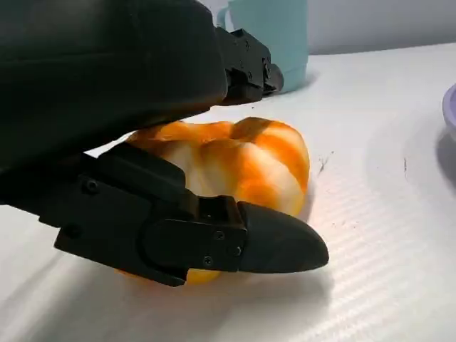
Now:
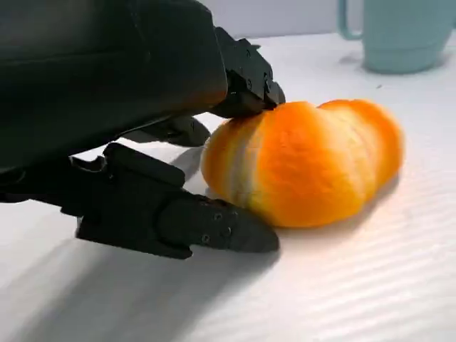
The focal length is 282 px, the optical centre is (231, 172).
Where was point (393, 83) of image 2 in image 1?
[266, 104]
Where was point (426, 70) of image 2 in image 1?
[295, 91]
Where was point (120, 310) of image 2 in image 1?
out of view
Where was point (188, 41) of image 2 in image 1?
on the gripper
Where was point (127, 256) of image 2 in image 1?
out of view
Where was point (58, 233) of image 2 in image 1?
out of view
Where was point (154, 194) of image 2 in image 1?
on the gripper
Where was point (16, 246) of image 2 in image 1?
out of view
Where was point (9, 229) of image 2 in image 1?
out of view
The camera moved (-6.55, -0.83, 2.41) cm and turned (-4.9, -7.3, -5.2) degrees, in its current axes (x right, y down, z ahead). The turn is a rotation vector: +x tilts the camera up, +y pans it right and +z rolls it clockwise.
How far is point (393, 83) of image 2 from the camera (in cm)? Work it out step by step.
Match in image 1: (266, 104)
Lens distortion: small
With the camera's turn undone = (266, 104) rotated by (4.9, 7.3, 5.2) degrees = (312, 81)
Disparity in x = 312 - 393 = -81 px
Pixels from centre = 312 - 231 = 81 px
Depth = (focal length * move right - pixels from centre * move ahead) / disparity = (282 * (-6.55) - 81 * 2.41) / (-81) = (-1847.1 - 195.21) / (-81) = -2042.31 / (-81) = 25.2 cm
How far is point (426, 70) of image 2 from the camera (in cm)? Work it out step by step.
Match in image 1: (295, 91)
Lens distortion: small
With the camera's turn undone = (295, 91) rotated by (4.9, 7.3, 5.2) degrees = (345, 69)
Disparity in x = 345 - 426 = -81 px
Pixels from centre = 345 - 231 = 114 px
Depth = (focal length * move right - pixels from centre * move ahead) / disparity = (282 * (-6.55) - 114 * 2.41) / (-81) = (-1847.1 - 274.74) / (-81) = -2121.84 / (-81) = 26.2 cm
